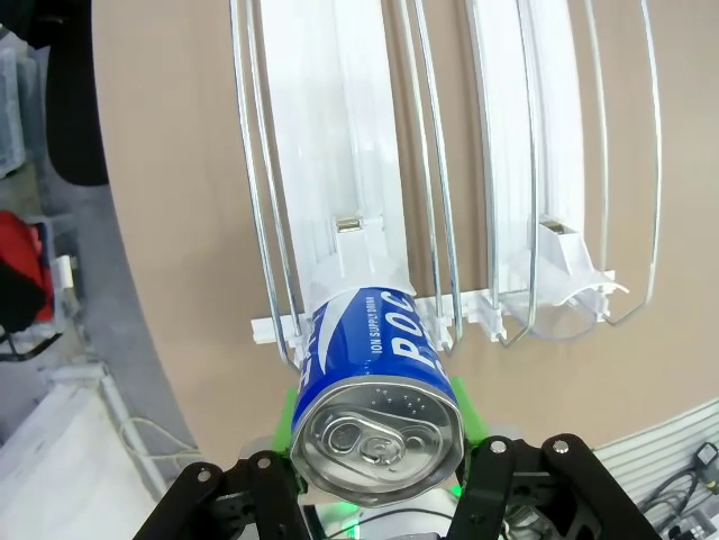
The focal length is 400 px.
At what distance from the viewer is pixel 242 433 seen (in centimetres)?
27.8

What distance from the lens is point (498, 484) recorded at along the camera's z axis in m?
0.09

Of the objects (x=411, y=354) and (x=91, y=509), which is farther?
(x=91, y=509)

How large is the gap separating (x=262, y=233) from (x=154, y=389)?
4.415ft

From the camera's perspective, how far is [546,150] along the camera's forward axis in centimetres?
21.3

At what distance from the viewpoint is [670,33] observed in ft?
0.62

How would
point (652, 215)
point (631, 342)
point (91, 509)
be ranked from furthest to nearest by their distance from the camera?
point (91, 509) > point (631, 342) > point (652, 215)

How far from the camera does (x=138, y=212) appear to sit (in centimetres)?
21.7

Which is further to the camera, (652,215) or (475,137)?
(652,215)

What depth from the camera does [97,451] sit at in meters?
1.16

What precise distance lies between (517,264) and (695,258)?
17.5cm

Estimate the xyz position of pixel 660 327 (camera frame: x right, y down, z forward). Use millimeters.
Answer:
(239, 30, 271)

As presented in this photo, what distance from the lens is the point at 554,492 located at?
9.3cm

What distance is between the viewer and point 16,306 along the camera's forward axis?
2.961 feet

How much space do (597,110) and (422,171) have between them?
0.403 ft

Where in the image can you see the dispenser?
(347,170)

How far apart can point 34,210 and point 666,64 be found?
5.238 ft

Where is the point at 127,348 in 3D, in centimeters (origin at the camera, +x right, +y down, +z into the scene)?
(-83.5, 19.9, 123.7)
